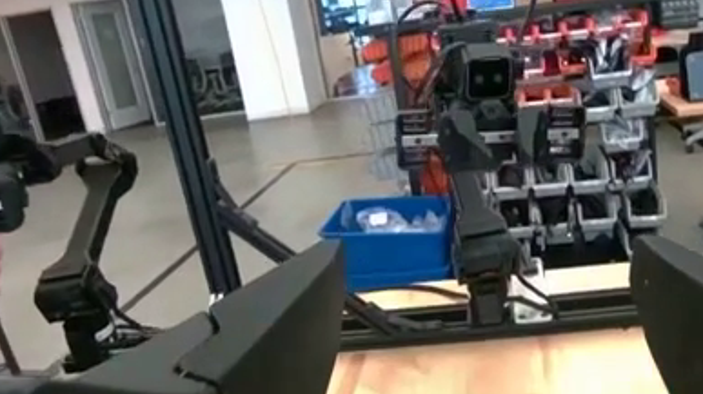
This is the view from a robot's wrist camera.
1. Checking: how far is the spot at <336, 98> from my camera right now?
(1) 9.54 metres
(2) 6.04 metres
2
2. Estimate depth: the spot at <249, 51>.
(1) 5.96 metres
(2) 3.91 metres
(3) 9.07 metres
1
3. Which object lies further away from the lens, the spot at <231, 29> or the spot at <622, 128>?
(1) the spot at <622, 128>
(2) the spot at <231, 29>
2
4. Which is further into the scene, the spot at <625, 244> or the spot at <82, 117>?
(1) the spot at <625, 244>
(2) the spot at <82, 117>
2
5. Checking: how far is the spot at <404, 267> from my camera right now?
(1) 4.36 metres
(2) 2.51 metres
2
